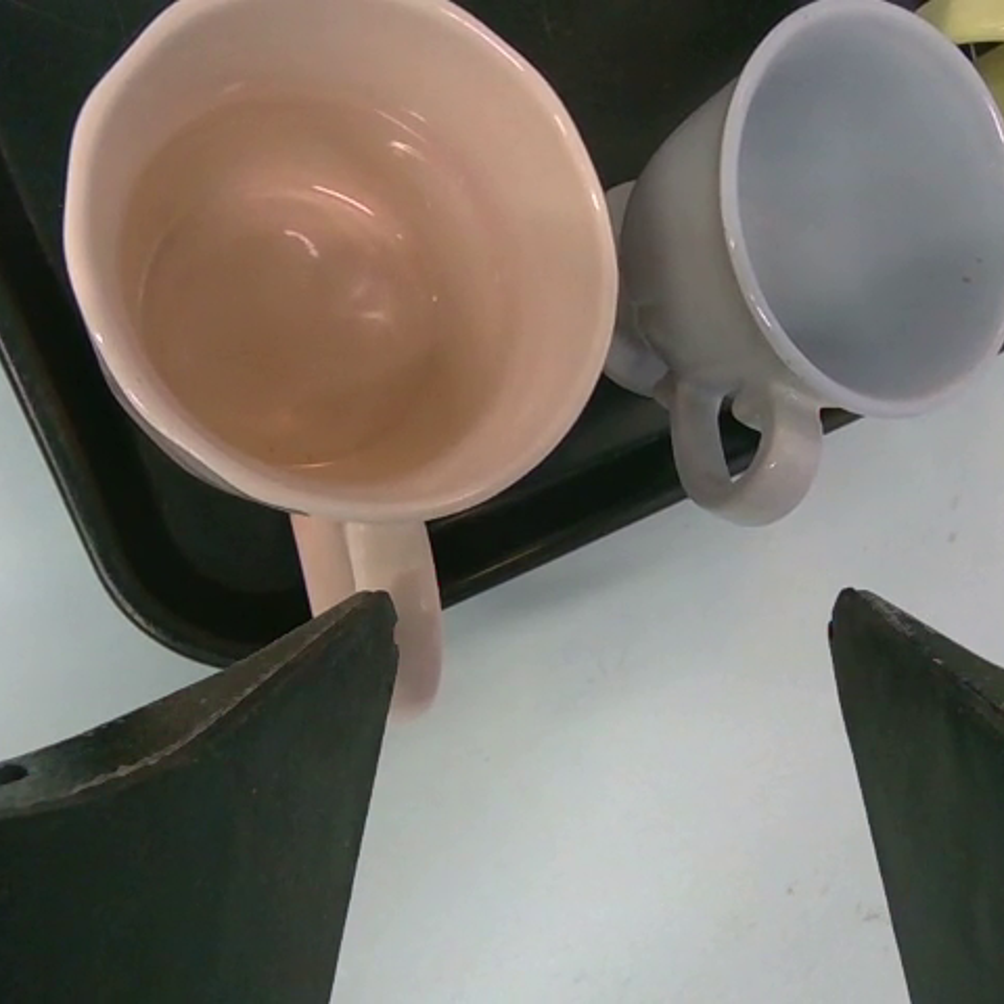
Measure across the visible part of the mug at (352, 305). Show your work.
Actual span ≈ 8.5 cm
Edges: (179, 462), (565, 112)
Apparent span = sqrt((565 - 179)^2 + (462 - 112)^2) = 521 px
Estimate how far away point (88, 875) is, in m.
0.063
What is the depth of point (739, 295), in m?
0.171
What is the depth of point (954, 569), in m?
0.333
